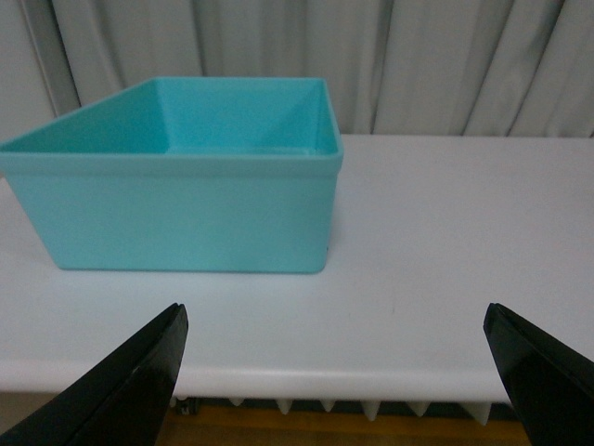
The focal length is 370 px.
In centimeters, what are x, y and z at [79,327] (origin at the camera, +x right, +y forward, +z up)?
(-16.7, 28.3, -7.6)

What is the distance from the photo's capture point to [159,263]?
12.51 inches

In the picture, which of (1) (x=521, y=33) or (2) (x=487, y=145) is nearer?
(1) (x=521, y=33)

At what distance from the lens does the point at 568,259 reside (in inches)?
14.56

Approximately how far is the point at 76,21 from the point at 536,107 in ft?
2.393

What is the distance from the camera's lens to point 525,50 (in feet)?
1.830

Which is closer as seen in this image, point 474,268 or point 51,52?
point 474,268

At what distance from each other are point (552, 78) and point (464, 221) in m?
0.342

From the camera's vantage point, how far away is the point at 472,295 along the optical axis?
31.5cm

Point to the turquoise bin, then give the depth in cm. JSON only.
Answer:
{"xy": [186, 213], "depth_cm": 28.5}

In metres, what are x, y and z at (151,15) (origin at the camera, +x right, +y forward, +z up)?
(-0.212, 0.538, 0.312)

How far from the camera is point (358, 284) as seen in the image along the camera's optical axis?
0.323 meters

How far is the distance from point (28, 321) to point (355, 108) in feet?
1.726

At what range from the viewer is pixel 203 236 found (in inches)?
11.71

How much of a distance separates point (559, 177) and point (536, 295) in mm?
321

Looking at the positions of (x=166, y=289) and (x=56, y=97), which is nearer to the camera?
(x=166, y=289)

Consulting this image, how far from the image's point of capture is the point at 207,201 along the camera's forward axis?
0.278 m

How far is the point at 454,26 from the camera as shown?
53.9 centimetres
